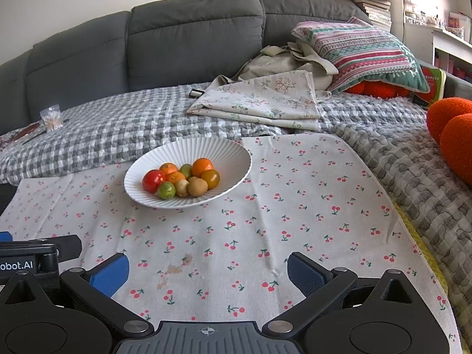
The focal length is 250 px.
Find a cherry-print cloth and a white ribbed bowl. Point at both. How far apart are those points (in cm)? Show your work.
Cherry-print cloth: pixel (211, 261), depth: about 29.1 cm
White ribbed bowl: pixel (229, 157), depth: about 43.6 cm
Difference across the image: about 15.2 cm
Depth difference = 43.6 - 29.1 = 14.5 cm
Total distance = sqrt(difference across the image^2 + depth difference^2) = sqrt(15.2^2 + 14.5^2) = 21.0 cm
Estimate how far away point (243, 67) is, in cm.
82.1
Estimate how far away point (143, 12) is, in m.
0.86
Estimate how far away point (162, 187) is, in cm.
35.7
